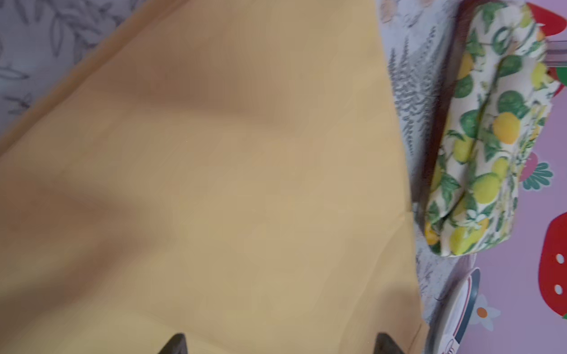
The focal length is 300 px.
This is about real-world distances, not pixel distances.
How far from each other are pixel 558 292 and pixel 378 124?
22.63 inches

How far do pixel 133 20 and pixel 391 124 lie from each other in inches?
7.33

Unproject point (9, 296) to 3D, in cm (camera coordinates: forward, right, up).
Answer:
(9.3, -8.5, -3.5)

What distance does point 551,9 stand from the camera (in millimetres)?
465

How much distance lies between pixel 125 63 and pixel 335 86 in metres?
0.110

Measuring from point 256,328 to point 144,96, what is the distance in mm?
120

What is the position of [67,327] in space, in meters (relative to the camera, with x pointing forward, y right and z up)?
(0.107, -0.077, -0.050)

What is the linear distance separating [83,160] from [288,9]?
102 millimetres

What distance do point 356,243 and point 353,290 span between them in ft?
0.132

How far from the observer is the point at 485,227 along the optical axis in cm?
25.5

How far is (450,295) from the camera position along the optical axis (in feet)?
1.623

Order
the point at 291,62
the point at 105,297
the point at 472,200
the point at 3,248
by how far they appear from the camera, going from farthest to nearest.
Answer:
1. the point at 472,200
2. the point at 291,62
3. the point at 105,297
4. the point at 3,248

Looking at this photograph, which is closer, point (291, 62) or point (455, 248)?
point (291, 62)

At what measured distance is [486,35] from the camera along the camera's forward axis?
0.769 feet

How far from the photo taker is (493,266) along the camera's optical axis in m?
0.608

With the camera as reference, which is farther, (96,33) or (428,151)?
(428,151)

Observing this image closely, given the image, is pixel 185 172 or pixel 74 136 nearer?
pixel 74 136

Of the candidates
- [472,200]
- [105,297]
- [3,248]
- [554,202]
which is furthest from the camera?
[554,202]

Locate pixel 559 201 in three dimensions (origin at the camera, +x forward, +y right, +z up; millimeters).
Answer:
(548, 501, -42)

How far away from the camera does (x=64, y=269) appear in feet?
0.335

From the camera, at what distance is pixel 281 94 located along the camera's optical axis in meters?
0.146

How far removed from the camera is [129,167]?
4.27 inches

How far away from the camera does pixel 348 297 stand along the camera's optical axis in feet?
0.773
